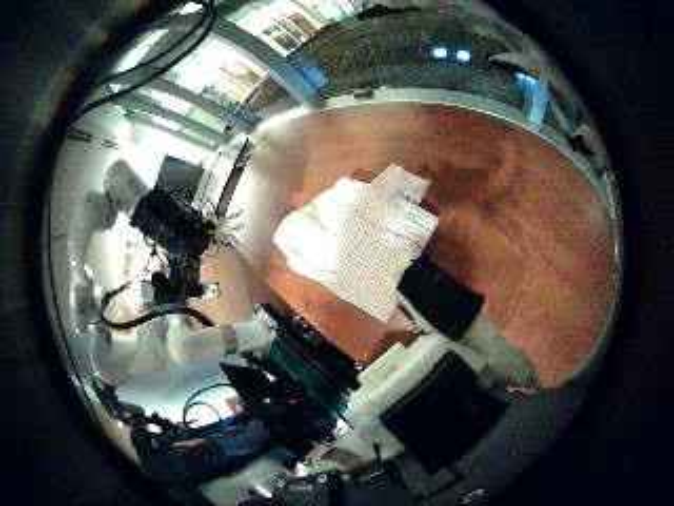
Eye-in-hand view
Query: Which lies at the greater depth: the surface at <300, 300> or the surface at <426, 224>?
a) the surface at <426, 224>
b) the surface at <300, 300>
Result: b
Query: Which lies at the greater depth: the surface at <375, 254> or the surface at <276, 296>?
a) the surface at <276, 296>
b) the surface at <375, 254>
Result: a
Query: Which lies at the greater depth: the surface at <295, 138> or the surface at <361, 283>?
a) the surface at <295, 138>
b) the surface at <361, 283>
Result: a
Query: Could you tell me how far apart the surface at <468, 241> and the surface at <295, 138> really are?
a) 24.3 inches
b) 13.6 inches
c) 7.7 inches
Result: a
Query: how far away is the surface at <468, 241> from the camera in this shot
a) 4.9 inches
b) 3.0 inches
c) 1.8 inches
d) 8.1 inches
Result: d
